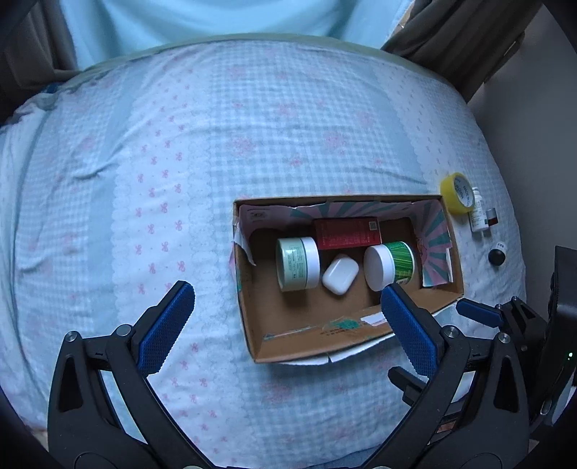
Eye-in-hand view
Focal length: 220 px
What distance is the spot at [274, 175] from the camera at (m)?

0.342

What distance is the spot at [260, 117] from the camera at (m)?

0.368

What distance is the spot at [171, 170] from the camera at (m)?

0.314

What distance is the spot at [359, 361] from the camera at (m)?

0.284

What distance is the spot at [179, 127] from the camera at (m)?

0.336

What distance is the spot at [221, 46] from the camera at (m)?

0.407

